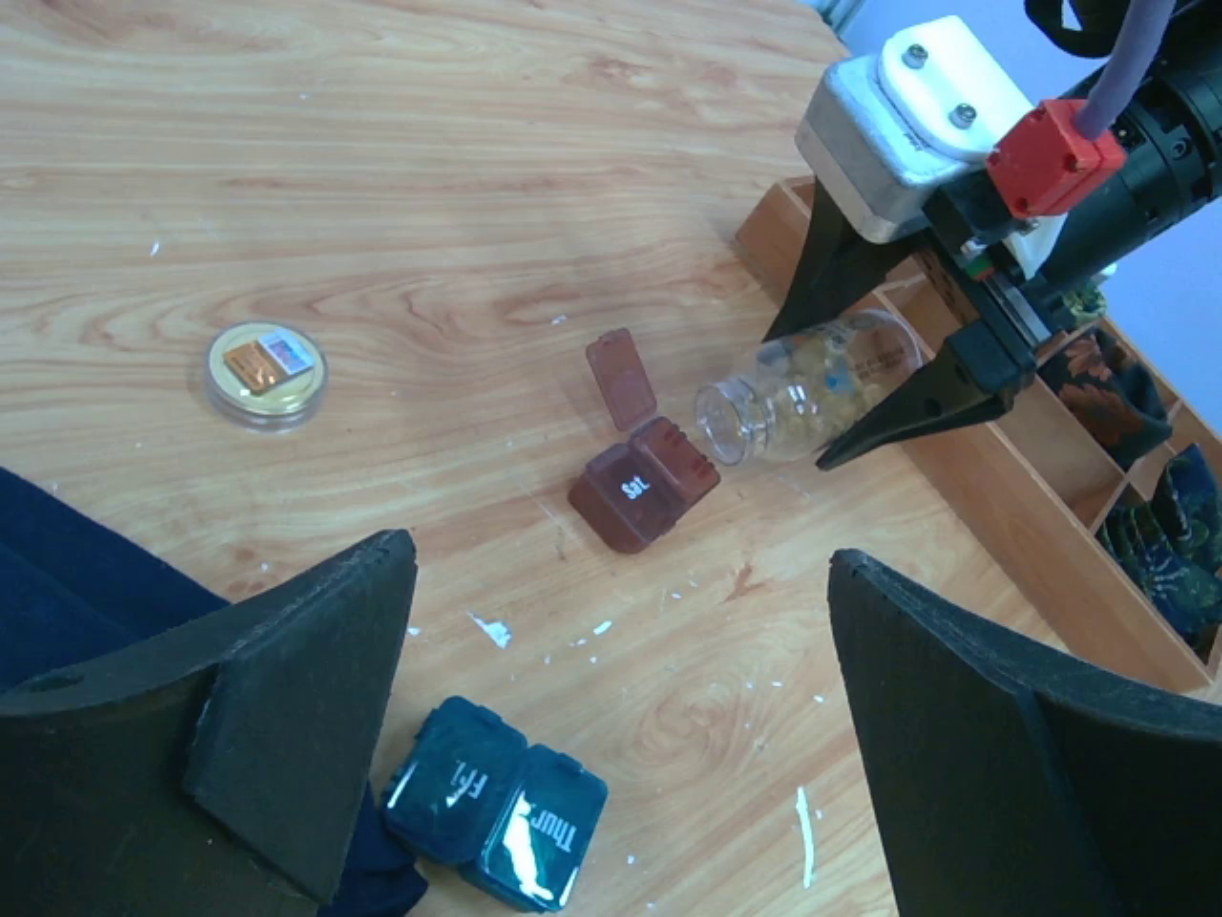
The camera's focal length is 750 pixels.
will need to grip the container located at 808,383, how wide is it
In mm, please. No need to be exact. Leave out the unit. 46
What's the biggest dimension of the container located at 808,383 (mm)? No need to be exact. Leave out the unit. 98
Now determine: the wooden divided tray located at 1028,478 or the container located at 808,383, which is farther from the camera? wooden divided tray
